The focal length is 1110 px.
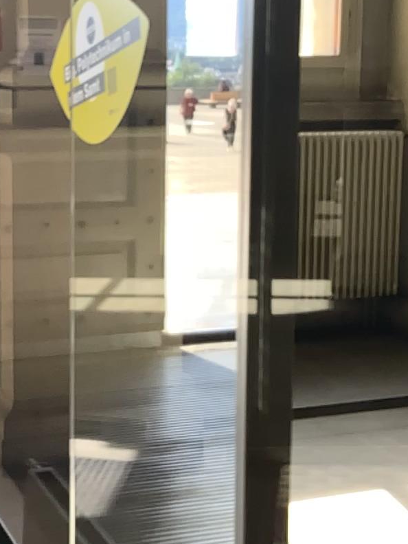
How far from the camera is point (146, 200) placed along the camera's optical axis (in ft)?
14.2

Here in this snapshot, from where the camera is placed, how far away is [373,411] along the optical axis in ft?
16.6

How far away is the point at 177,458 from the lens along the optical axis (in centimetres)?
436

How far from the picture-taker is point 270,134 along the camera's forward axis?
1.60 metres

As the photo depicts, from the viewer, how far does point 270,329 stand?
1.62 metres

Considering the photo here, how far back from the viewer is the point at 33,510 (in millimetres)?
3795

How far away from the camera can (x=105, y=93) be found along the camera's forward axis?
2185 mm

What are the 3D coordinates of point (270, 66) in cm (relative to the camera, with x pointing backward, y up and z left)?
(-159, 30, -10)

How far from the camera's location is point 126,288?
4.36 meters

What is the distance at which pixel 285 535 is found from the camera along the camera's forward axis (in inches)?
147
